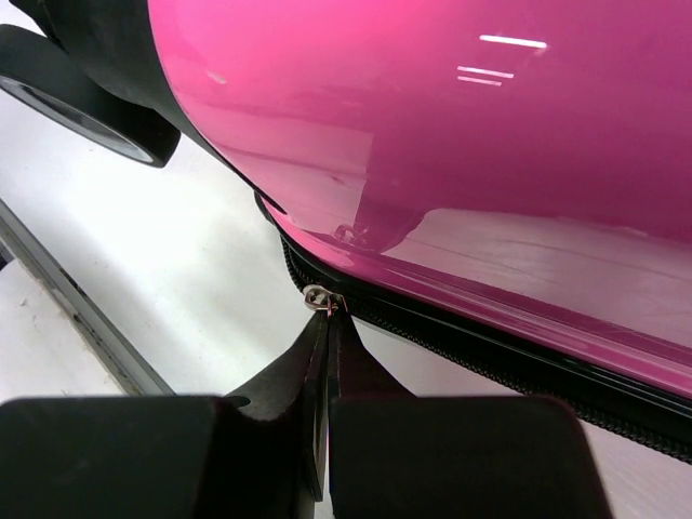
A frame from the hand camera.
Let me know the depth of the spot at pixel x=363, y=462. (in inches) 1.2 inches
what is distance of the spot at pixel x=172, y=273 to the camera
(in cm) 32.0 centimeters
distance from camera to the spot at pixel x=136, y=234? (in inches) 13.5 inches
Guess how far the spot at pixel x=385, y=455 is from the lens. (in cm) 3.1 centimeters
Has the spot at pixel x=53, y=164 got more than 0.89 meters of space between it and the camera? No
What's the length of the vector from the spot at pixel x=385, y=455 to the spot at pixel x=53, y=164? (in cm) 48.0 centimeters
